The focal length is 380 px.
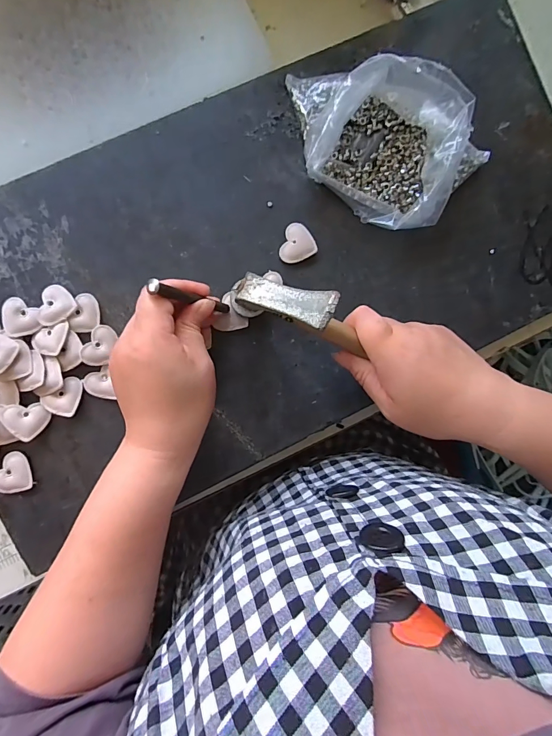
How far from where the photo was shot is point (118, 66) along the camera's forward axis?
318 mm

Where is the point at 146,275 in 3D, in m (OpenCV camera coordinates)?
(-0.109, -0.077, 0.319)

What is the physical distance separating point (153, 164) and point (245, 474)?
0.282 m

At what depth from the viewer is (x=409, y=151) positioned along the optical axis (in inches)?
12.93

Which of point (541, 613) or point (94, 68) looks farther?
point (94, 68)

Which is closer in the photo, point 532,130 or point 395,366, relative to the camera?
point 395,366

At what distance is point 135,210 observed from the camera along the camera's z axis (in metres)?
0.319

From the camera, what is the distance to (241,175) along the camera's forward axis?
327 mm

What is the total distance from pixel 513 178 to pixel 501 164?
1.7cm

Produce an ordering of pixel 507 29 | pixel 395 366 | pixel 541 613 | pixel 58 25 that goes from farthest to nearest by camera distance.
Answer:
pixel 507 29, pixel 58 25, pixel 395 366, pixel 541 613

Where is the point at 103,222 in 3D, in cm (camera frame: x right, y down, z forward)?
(-14.4, -12.1, 31.8)

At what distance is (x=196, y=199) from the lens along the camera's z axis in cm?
32.4

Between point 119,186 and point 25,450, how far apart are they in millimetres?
231

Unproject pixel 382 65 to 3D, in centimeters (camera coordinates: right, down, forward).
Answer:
(8.0, -22.7, 28.6)

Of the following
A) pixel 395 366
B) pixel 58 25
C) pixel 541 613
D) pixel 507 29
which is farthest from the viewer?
pixel 507 29

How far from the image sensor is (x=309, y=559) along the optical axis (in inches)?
8.13

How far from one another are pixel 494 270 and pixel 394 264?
0.300ft

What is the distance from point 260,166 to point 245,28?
0.389ft

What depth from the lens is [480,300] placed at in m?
0.346

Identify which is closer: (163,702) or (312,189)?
(163,702)

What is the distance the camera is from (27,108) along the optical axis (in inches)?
12.28

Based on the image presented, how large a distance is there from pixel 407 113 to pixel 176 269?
24.0 centimetres

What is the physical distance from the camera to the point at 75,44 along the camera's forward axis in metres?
0.314
